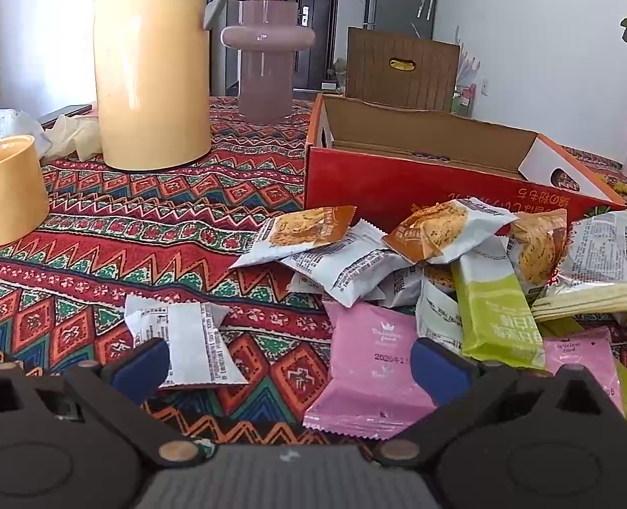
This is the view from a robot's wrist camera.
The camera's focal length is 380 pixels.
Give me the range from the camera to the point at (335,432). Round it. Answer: 6 in.
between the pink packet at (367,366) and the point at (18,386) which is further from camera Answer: The pink packet at (367,366).
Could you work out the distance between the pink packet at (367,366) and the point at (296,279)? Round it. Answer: 3 in.
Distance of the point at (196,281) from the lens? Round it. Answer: 10 in.
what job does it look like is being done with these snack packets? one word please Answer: sorting
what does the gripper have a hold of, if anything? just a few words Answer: nothing held between the fingers
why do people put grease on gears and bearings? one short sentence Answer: it cuts down friction and wear between the moving parts.
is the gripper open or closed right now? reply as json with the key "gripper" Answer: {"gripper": "open"}
